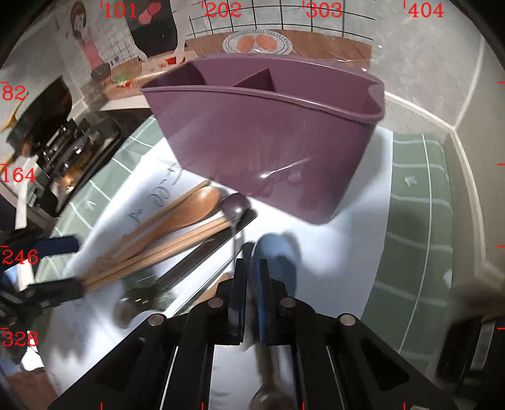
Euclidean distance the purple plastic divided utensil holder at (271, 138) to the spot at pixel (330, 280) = 11.0cm
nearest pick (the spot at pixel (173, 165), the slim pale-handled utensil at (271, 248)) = the slim pale-handled utensil at (271, 248)
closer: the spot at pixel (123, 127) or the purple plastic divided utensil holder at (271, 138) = the purple plastic divided utensil holder at (271, 138)
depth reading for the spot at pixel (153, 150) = 23.5cm
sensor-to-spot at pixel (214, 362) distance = 11.3cm
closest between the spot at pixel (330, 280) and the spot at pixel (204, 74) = the spot at pixel (330, 280)
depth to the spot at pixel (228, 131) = 11.9cm
